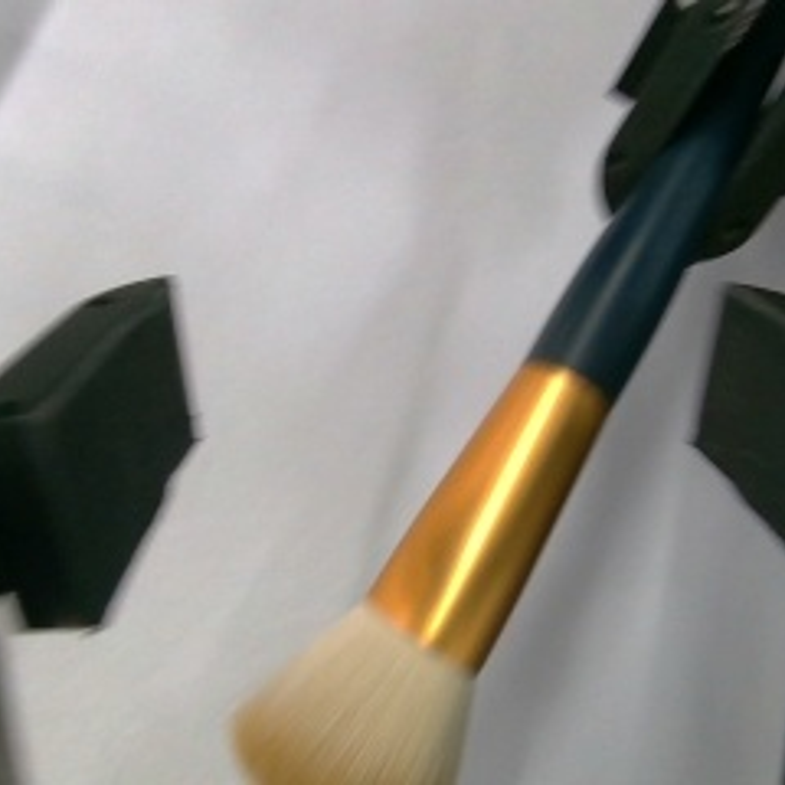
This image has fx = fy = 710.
Can you tell how far the gold ferrule seen at (449, 580) is from the camera?
1: 0.07 metres 2: 0.10 metres 3: 0.05 metres
Answer: 2: 0.10 metres
Can u tell how long the gold ferrule seen at (449, 580) is
1: 0.02 metres 2: 0.05 metres 3: 0.09 metres
Answer: 2: 0.05 metres
Estimate the true distance between the makeup brush seen at (354, 721) and the gold ferrule seen at (449, 580).
1: 0.04 metres 2: 0.07 metres 3: 0.02 metres
Answer: 3: 0.02 metres
How much jaw opening does the gold ferrule seen at (449, 580) require?
1: 0.04 metres 2: 0.02 metres
Answer: 2: 0.02 metres
